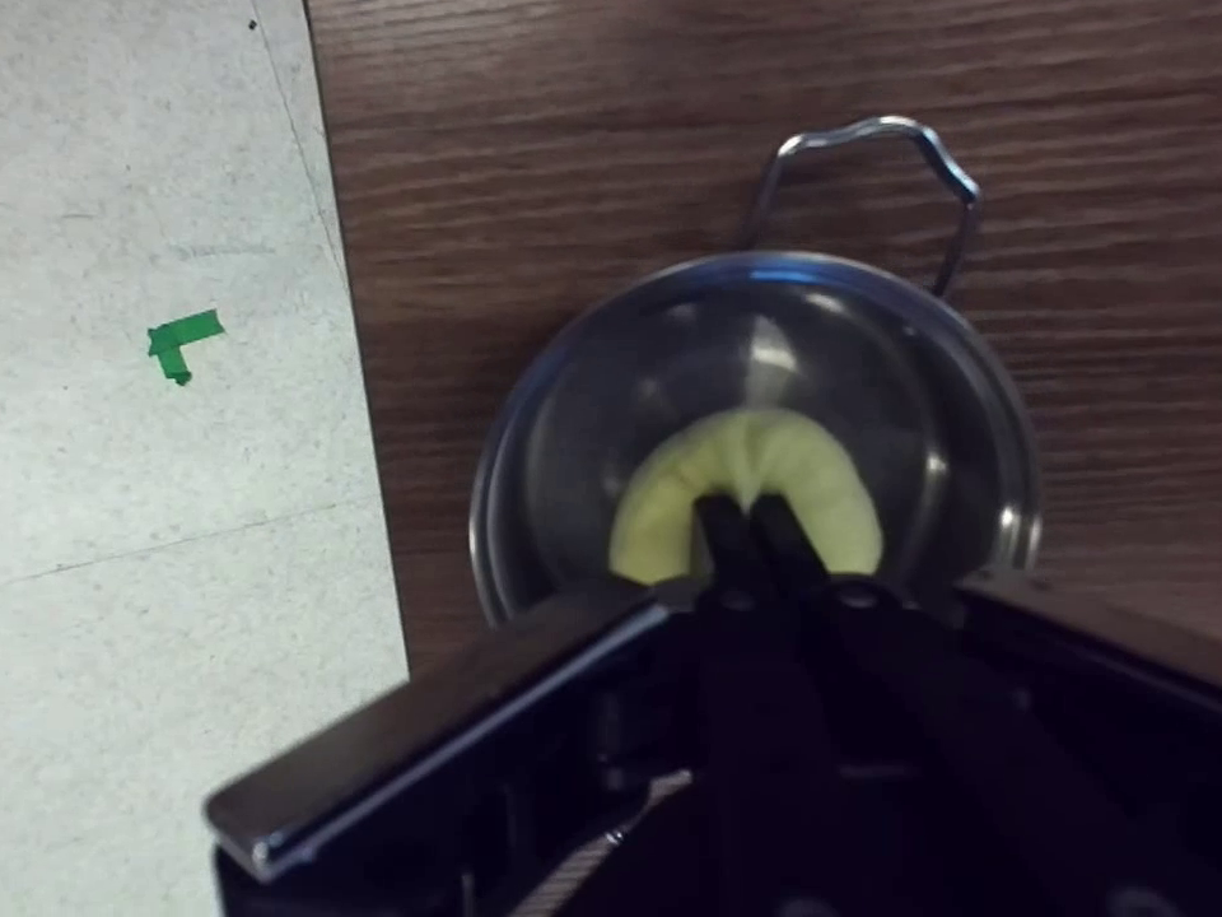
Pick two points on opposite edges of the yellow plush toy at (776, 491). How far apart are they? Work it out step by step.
Real size ≈ 4.4 cm
Opposite edges: (619, 500), (866, 487)
Apparent size = √((866 − 619)² + (500 − 487)²) = 247 px
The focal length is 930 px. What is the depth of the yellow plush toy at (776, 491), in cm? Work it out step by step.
Depth = focal length × real size ÷ apparent size = 930 × 4.4 ÷ 247 = 16.6 cm
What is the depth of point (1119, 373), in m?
0.18
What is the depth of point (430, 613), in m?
0.20
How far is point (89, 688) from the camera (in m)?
1.00
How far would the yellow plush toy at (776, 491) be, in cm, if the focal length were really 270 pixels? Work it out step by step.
Depth = focal length × real size ÷ apparent size = 270 × 4.4 ÷ 247 = 4.8 cm
